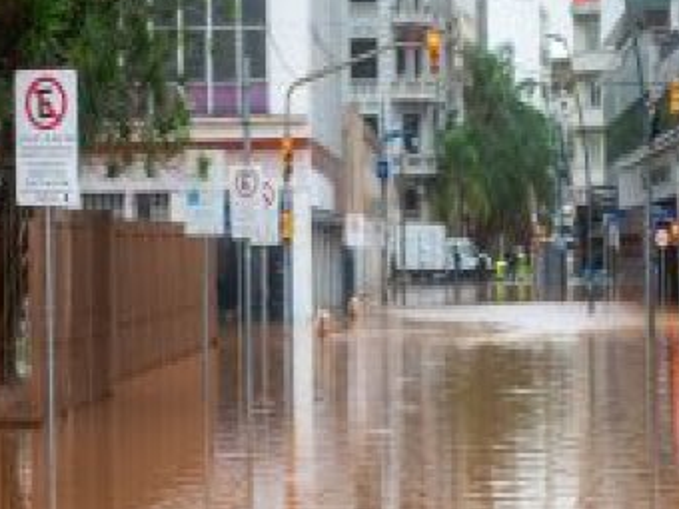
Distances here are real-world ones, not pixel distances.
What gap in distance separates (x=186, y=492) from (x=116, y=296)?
571 inches

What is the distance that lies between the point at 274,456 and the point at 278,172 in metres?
42.6

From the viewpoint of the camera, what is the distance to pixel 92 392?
95.4 ft

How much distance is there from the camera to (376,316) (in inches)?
2694

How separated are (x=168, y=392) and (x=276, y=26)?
110ft

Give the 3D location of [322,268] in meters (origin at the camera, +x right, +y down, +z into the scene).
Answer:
(-0.56, 0.46, 72.50)

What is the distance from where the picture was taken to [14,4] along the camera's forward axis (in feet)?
74.2

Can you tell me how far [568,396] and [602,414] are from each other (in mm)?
3212

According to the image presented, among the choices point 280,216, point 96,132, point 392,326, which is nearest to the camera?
point 96,132

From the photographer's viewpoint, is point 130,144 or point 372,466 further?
point 130,144

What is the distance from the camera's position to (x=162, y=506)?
17.2m

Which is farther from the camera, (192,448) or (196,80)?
(196,80)

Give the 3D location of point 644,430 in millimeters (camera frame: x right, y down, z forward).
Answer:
(3304, 1909, 23734)

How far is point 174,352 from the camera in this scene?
4034cm

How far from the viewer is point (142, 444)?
2293 centimetres

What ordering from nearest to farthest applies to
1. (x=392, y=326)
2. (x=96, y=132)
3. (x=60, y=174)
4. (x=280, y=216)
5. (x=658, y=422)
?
(x=60, y=174) → (x=658, y=422) → (x=96, y=132) → (x=280, y=216) → (x=392, y=326)

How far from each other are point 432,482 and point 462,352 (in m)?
23.3

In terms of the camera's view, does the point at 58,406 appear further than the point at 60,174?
Yes

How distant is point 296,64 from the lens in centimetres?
6424

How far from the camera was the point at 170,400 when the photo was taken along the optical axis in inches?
1178

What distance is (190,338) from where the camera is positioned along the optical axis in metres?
42.9

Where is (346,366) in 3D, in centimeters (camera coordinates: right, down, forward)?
(12, 195, 3840)

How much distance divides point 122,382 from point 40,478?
1397 cm
